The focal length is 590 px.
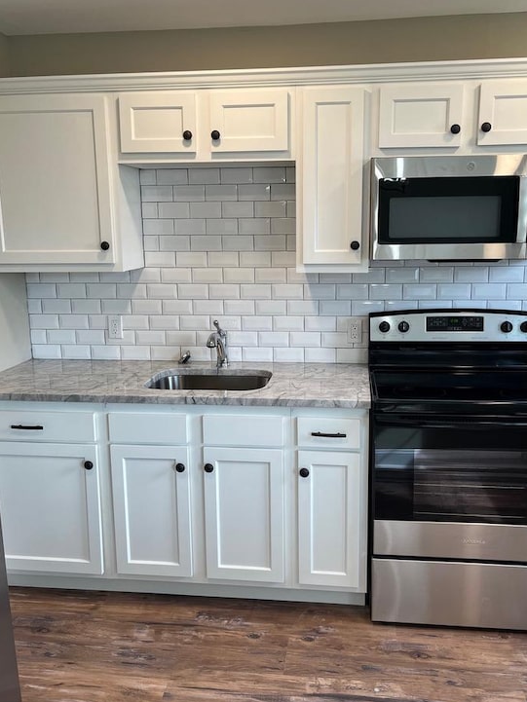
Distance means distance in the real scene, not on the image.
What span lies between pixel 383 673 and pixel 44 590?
5.00 feet

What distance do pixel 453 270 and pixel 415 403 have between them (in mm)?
821

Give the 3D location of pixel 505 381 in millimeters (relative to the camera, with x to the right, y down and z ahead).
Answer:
(1066, 133, 2589)

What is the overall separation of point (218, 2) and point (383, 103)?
0.81 meters

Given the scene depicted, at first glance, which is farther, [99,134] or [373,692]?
[99,134]

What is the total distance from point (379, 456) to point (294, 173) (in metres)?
1.34

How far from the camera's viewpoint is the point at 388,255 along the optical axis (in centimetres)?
239

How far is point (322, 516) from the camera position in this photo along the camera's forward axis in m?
2.39

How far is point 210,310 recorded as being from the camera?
2926mm

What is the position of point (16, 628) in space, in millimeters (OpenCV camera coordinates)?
(-997, 1118, 2448)

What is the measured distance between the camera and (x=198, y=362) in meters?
2.94

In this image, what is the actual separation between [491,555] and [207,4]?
2.50 m

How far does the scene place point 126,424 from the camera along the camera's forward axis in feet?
8.00

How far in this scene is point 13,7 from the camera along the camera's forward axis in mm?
2487

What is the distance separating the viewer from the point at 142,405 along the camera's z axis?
2.42 m

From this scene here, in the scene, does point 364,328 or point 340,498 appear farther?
point 364,328

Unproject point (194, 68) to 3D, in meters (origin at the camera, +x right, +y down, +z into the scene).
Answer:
(-0.32, -1.31, 2.72)

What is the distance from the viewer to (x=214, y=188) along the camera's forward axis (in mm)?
2809

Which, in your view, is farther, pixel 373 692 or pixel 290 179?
pixel 290 179

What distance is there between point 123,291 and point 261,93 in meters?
1.17

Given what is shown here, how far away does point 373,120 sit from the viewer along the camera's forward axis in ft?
7.76
